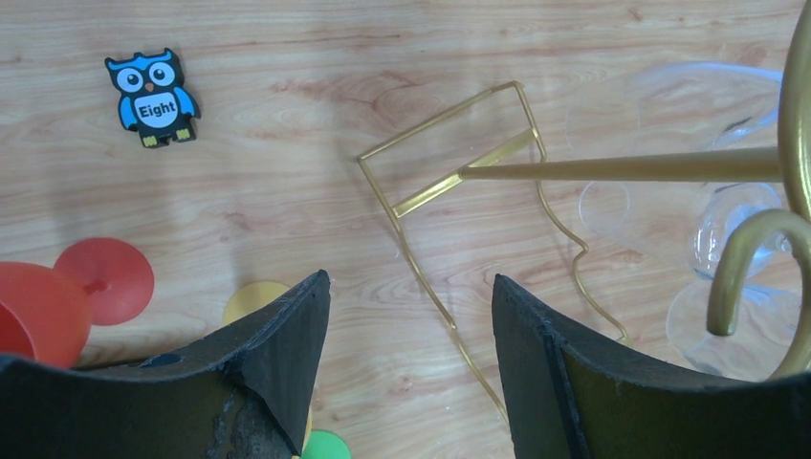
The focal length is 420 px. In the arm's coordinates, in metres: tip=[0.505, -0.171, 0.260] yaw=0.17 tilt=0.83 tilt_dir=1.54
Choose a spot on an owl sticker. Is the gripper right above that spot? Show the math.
Owl sticker: at (159, 109)
Spot straight below the gripper: (353, 229)
Gap right in the image ≈ -0.153 m
Gap up in the image ≈ 0.097 m
Image right, in the arm's axes = (cos(yaw), sin(yaw)) = (cos(0.17), sin(0.17)) = (0.986, 0.169)
Image up, in the arm's axes = (-sin(yaw), cos(yaw)) = (-0.169, 0.986)
Move = gap right · image right + gap up · image up = -0.153 · (0.986, 0.169) + 0.097 · (-0.169, 0.986) = (-0.167, 0.070) m
Goal = tip + move = (0.505, -0.171) + (-0.167, 0.070) = (0.338, -0.101) m
Length of the move = √((-0.167)² + 0.070²) = 0.181 m
Lined up (within 0.02 m)? 0.181 ≥ 0.02, so no
